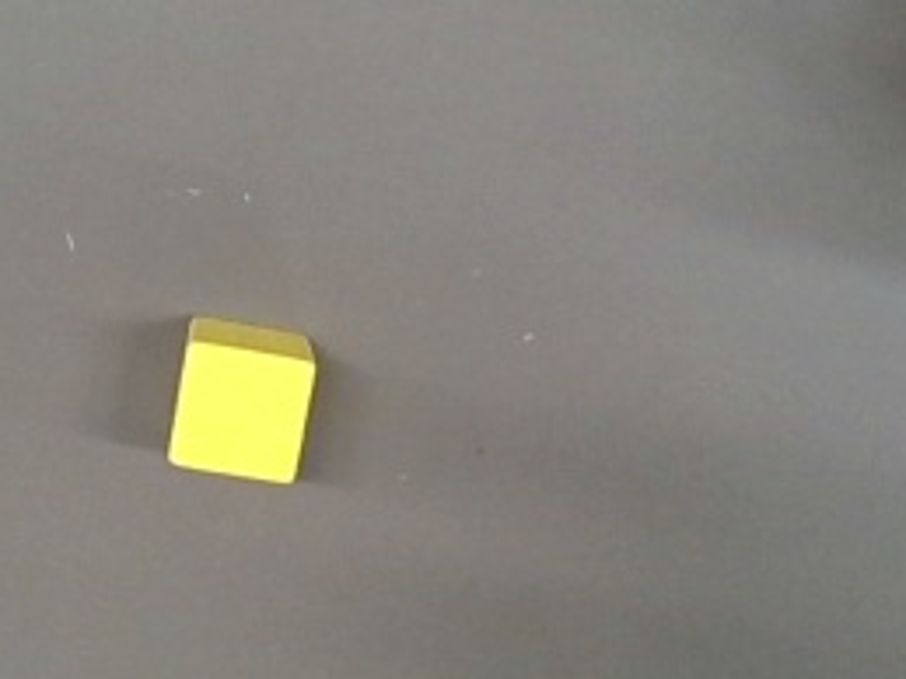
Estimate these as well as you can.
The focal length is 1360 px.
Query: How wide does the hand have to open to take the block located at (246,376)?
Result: 5.0 cm.
